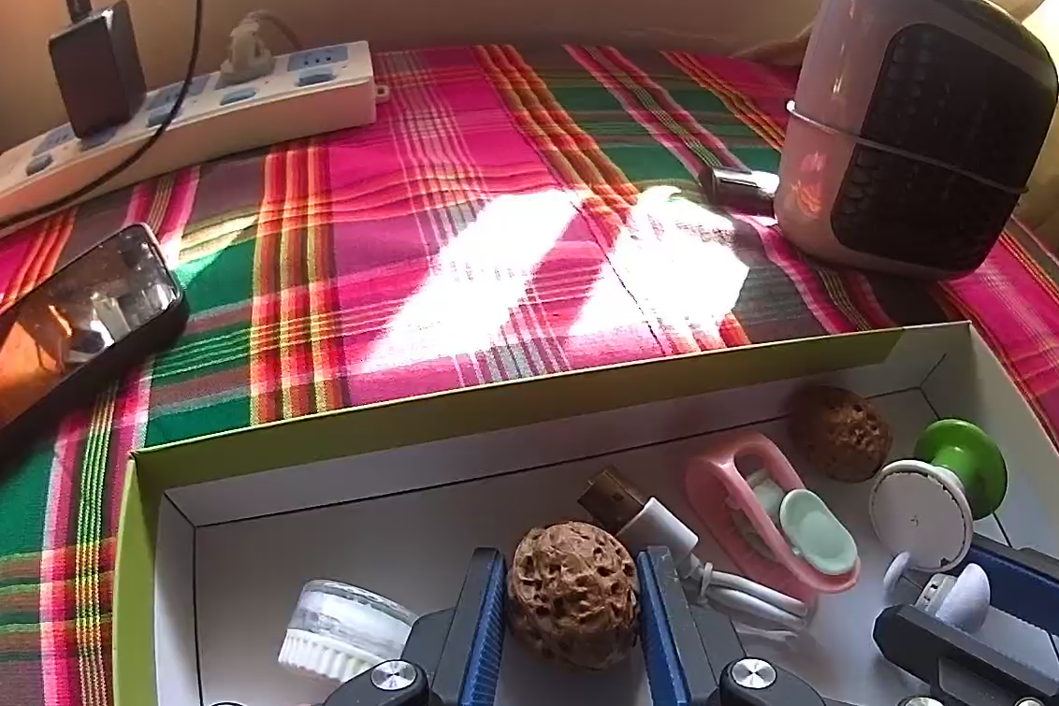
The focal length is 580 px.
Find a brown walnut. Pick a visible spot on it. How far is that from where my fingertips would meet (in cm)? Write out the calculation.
Where the fingertips would meet: pixel (567, 567), depth ≈ 13.1 cm
Brown walnut: pixel (573, 591), depth ≈ 10.4 cm
Ahead = object depth - fingertip depth = 10.4 - 13.1 = -2.7 cm
Right of the fingertips ≈ 0.1 cm
Down from the fingertips ≈ -0.2 cm
Total distance = √(ahead² + right² + down²) = √((-2.7)² + 0.1² + (-0.2)²) = 2.7 cm
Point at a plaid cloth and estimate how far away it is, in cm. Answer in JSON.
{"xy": [427, 232], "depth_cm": 20.0}
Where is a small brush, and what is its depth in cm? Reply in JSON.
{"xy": [345, 627], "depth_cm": 9.3}
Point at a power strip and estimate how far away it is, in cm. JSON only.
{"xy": [195, 127], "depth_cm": 20.9}
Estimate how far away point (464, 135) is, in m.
0.25
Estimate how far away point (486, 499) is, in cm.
13.9
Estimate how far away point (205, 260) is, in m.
0.18
